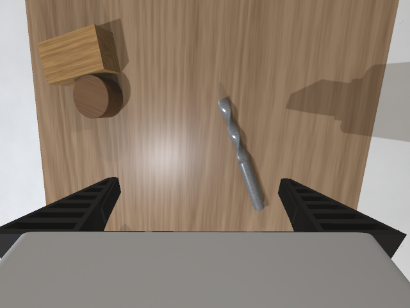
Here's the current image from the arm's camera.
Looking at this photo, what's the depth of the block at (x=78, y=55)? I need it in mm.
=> 242
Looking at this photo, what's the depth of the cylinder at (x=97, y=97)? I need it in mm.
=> 248
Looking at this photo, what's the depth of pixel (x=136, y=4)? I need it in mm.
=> 244
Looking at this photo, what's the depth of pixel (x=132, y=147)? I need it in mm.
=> 278
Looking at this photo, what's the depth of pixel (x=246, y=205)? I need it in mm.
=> 253
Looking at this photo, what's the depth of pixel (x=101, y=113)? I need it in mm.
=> 250
